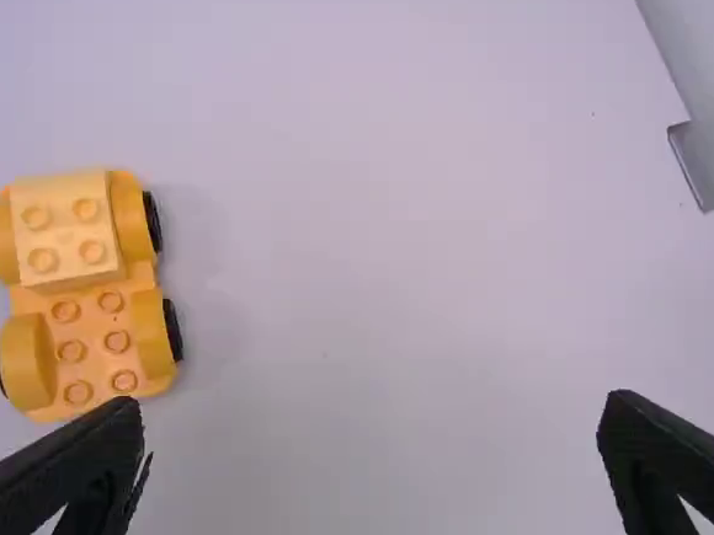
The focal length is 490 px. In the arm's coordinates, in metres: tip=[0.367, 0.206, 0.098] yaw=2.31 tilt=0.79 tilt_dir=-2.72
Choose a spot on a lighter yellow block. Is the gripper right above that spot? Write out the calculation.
Lighter yellow block: at (65, 231)
Where the gripper would land: (286, 405)
Offset right in the picture ~ -0.089 m
Offset up in the picture ~ 0.062 m
Picture right, in the arm's axes = (cos(yaw), sin(yaw)) = (cos(2.31), sin(2.31)) = (-0.674, 0.739)
Picture up, in the arm's axes = (-sin(yaw), cos(yaw)) = (-0.739, -0.674)
Move = offset right * picture right + offset up * picture up = -0.089 * (-0.674, 0.739) + 0.062 * (-0.739, -0.674) = (0.014, -0.108) m
Target = tip + move = (0.367, 0.206) + (0.014, -0.108) = (0.381, 0.098) m
Distance to move = sqrt(0.014**2 + (-0.108)**2) = 0.109 m
Lined up (within 0.02 m)? 0.109 >= 0.02, so no
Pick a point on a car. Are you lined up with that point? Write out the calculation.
Car: at (105, 338)
Where the gripper would land: (286, 405)
Offset right in the picture ~ -0.074 m
Offset up in the picture ~ 0.026 m
Picture right, in the arm's axes = (cos(yaw), sin(yaw)) = (cos(2.31), sin(2.31)) = (-0.674, 0.739)
Picture up, in the arm's axes = (-sin(yaw), cos(yaw)) = (-0.739, -0.674)
Move = offset right * picture right + offset up * picture up = -0.074 * (-0.674, 0.739) + 0.026 * (-0.739, -0.674) = (0.031, -0.072) m
Target = tip + move = (0.367, 0.206) + (0.031, -0.072) = (0.398, 0.134) m
Distance to move = sqrt(0.031**2 + (-0.072)**2) = 0.078 m
Lined up (within 0.02 m)? 0.078 >= 0.02, so no
